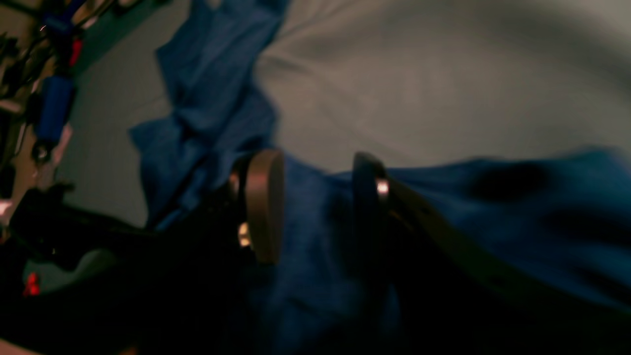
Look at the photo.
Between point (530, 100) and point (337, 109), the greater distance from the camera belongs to point (337, 109).
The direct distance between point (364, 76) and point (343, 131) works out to 1.5 inches.
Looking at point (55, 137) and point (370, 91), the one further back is point (55, 137).
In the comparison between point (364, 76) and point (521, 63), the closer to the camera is point (521, 63).
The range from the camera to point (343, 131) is 6.9 inches.
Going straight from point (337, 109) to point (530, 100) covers 4.0 inches.
